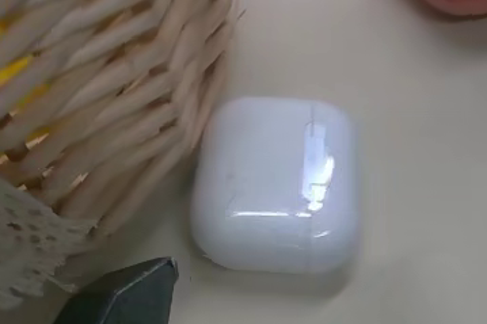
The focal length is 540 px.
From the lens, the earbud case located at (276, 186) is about 14.6 cm away.
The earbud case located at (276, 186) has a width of 4.6 cm.
